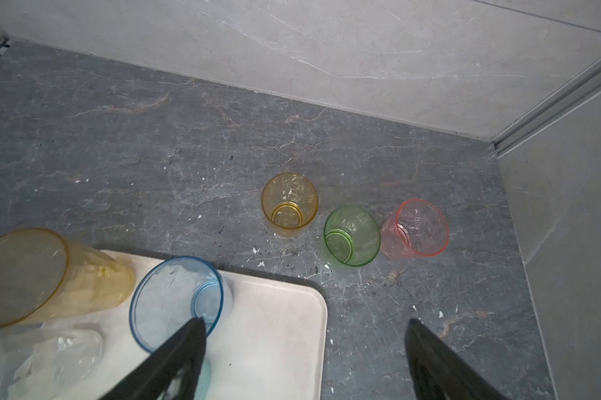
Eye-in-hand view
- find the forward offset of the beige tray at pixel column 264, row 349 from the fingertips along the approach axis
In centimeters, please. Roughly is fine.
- 14 cm
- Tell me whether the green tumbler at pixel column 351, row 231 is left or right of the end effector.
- Right
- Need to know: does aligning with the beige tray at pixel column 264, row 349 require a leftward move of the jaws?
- Yes
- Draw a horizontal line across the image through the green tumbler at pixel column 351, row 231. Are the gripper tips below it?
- Yes
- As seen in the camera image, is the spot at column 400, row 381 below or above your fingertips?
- Below
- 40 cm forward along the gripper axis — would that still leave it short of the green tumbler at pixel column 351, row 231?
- No
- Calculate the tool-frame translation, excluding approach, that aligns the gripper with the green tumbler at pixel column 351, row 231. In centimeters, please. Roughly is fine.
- 7 cm right, then 13 cm down
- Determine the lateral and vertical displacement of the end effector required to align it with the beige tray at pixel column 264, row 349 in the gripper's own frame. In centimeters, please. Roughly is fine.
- 6 cm left, then 24 cm down
